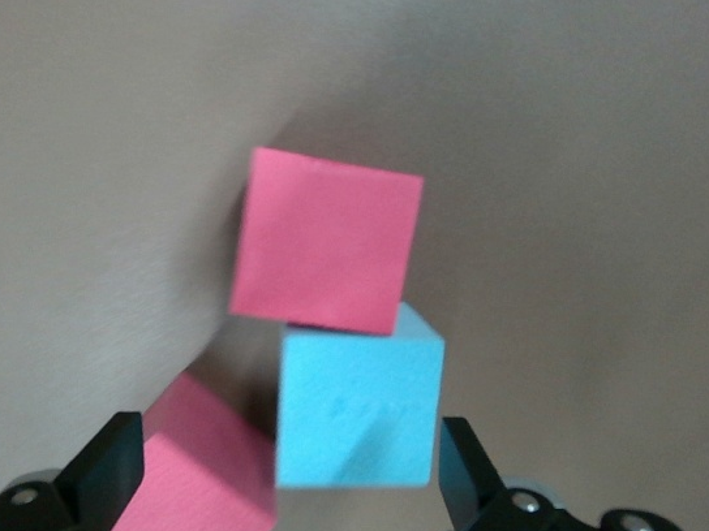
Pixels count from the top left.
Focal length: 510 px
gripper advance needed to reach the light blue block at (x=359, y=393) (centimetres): 2.1
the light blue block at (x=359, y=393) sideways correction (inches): right by 0.9
